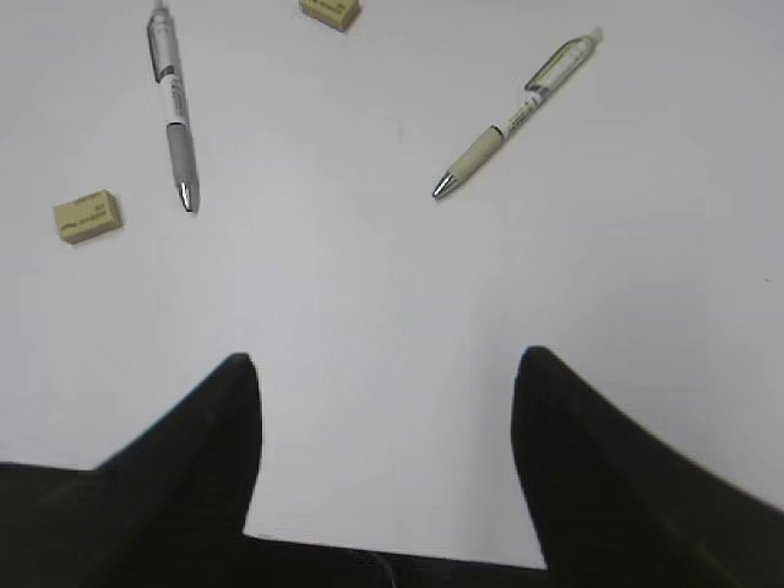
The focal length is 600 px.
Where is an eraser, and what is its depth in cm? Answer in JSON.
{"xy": [88, 214], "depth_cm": 34.9}
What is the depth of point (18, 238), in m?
0.360
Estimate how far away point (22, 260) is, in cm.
35.6
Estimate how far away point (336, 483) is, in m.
0.319
